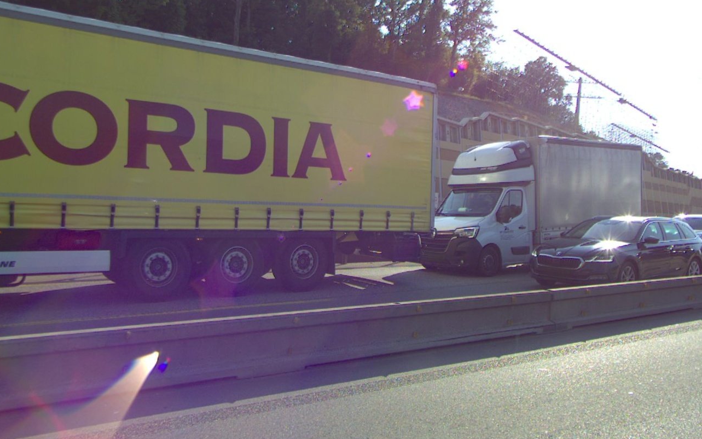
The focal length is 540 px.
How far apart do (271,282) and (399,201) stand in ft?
9.90

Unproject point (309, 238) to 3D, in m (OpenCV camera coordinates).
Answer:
(-0.74, 0.33, 9.66)

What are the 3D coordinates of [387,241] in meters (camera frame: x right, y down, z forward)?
(0.69, 0.41, 10.63)

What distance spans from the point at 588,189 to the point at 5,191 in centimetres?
1366

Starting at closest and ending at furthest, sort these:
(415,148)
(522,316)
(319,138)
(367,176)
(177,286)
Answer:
(522,316) → (177,286) → (319,138) → (367,176) → (415,148)

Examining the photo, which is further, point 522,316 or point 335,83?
point 335,83

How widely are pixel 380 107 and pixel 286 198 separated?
8.81 ft

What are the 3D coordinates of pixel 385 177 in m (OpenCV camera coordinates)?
(0.66, -0.79, 10.61)

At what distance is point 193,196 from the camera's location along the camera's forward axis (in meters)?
8.34

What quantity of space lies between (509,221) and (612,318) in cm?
572

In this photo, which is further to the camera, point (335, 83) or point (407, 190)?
point (407, 190)

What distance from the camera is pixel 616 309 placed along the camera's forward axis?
8096 mm

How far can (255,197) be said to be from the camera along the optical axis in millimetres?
8980

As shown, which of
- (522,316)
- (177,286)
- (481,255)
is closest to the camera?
(522,316)

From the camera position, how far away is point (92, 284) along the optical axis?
9.26m

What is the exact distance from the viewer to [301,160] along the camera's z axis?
948cm

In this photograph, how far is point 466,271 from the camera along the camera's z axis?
1280cm

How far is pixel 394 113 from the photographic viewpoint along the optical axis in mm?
10672

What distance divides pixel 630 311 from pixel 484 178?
5.65m

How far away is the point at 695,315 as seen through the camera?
8275 mm

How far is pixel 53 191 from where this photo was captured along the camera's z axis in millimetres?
7148

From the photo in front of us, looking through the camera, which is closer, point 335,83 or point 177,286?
point 177,286

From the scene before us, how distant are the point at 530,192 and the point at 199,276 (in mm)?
8253
